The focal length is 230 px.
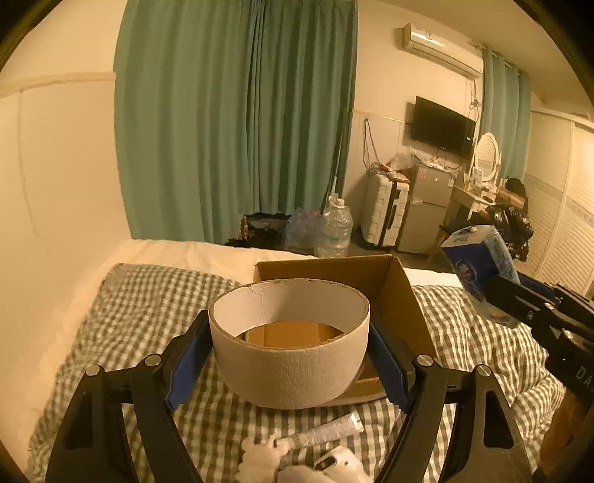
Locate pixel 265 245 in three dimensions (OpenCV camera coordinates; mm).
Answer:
(-176, -68, 1745)

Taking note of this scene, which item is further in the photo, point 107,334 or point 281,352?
point 107,334

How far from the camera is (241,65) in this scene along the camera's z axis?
4.627 feet

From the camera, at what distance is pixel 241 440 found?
219mm

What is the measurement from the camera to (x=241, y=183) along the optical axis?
201.5 cm

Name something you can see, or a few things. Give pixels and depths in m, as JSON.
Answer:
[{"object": "grey checked cover", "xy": [149, 308], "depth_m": 0.367}, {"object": "tissue pack", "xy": [479, 256], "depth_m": 0.096}, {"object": "open cardboard box", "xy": [401, 294], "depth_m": 0.307}, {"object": "suitcase", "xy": [384, 216], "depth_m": 1.736}, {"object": "small tube", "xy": [327, 433], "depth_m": 0.226}, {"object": "wide white tape roll", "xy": [290, 366], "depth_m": 0.070}]

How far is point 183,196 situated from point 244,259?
67.6 cm

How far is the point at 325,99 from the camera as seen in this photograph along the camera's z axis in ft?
5.72

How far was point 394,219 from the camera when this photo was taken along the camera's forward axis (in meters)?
1.74

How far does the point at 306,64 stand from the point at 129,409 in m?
2.42

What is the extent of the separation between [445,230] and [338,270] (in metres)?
1.53

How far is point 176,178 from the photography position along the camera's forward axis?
0.95m

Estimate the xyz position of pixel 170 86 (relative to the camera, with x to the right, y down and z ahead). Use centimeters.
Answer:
(-51.1, -72.5, 68.7)

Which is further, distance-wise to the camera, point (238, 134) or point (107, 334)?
point (238, 134)

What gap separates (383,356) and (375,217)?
6.047 ft

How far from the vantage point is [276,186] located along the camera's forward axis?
2224 mm

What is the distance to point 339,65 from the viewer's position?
1539 millimetres
